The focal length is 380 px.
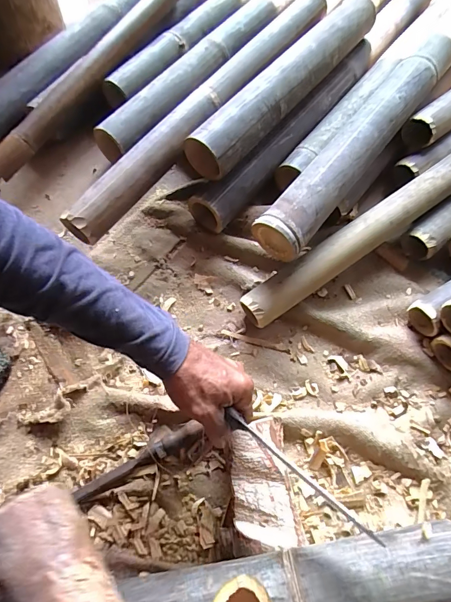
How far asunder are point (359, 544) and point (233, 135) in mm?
523

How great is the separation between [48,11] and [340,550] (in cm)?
102.3

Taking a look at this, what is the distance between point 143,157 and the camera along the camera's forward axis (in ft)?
1.781

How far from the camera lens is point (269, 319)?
53.6 centimetres

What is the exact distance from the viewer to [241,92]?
578 millimetres

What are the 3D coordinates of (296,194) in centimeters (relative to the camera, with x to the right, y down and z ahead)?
(9.9, -14.9, 52.0)

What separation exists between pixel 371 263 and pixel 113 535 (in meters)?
0.528

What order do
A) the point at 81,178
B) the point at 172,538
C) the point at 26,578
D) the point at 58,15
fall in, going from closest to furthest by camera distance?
the point at 26,578
the point at 172,538
the point at 81,178
the point at 58,15

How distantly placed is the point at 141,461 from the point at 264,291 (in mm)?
275

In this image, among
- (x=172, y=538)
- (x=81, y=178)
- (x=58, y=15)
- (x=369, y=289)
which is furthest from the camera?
(x=58, y=15)

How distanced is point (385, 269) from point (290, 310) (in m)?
0.182

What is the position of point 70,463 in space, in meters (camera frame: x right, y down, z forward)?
(-0.199, 0.208, 0.496)

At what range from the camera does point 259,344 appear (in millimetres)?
559

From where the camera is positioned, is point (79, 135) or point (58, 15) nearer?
point (79, 135)

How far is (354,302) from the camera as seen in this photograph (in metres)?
0.587

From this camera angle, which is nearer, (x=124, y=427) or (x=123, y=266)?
(x=124, y=427)

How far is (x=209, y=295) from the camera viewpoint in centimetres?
59.0

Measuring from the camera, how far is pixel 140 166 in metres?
0.540

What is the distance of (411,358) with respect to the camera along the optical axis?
1.781 feet

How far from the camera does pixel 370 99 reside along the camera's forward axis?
0.614 m

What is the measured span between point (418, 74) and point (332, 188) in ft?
0.923

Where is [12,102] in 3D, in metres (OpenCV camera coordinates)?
(-0.365, -0.341, 0.639)

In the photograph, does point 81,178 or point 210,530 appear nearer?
point 210,530
